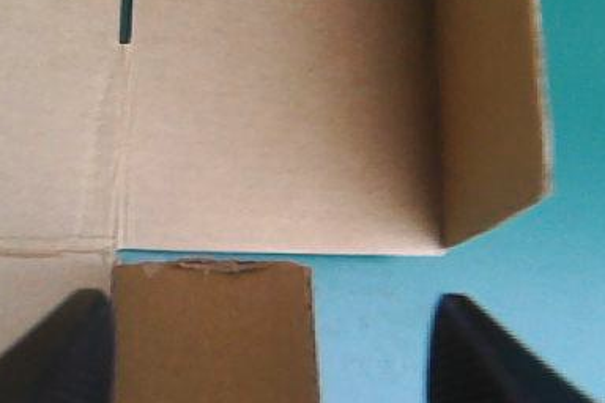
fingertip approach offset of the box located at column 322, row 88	6 in
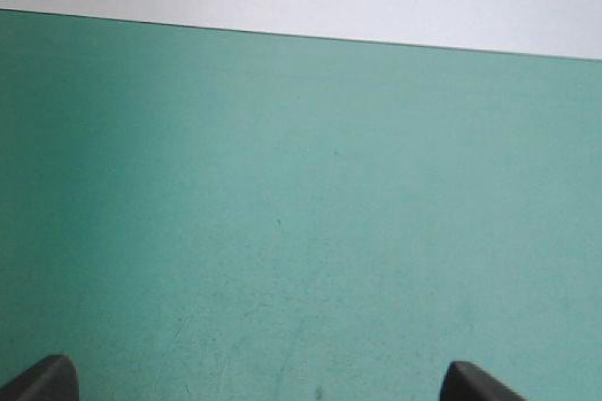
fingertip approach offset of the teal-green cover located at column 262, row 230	14 in
